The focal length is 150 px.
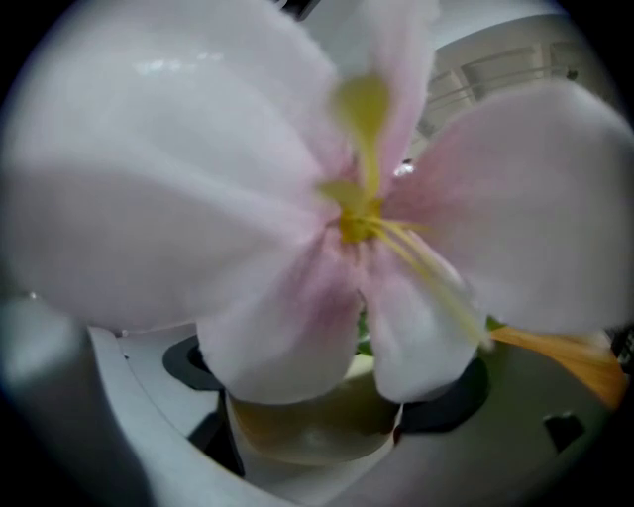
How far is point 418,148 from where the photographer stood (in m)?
3.211

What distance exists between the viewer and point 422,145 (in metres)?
3.062

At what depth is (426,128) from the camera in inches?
98.33

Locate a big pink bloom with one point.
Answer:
(327, 198)
